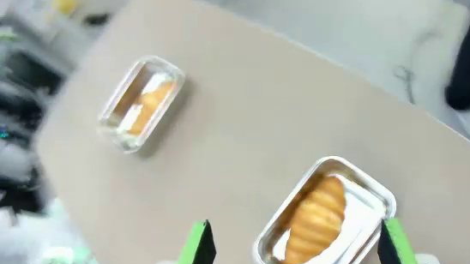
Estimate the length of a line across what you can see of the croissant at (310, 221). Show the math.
Actual size ≈ 6.8 cm
Opposite edges: (294, 213), (338, 235)
Apparent size = √((338 − 294)² + (235 − 213)²) = 49 px
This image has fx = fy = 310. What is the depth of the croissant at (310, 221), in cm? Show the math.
Depth = focal length × actual size / apparent size = 310 × 6.8 / 49 = 43.0 cm
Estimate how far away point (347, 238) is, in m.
0.426
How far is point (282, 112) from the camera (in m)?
0.520
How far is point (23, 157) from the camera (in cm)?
177.7
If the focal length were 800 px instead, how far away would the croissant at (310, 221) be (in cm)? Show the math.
Depth = focal length × actual size / apparent size = 800 × 6.8 / 49 = 111.0 cm
